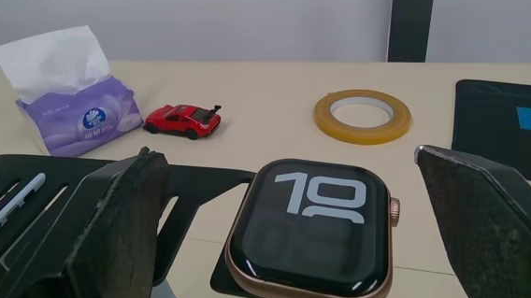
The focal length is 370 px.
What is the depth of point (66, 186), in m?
0.122
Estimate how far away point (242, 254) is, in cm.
8.2
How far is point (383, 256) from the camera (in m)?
0.076
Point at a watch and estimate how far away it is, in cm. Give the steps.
Location: (308, 246)
Edges: (234, 223), (391, 246)
Span in the image = √((391 - 234)² + (246 - 223)²) = 159 px
Physical span ≈ 3.6 cm
Depth = focal length · physical span / span in the image = 370 · 3.6 / 159 = 8.4 cm
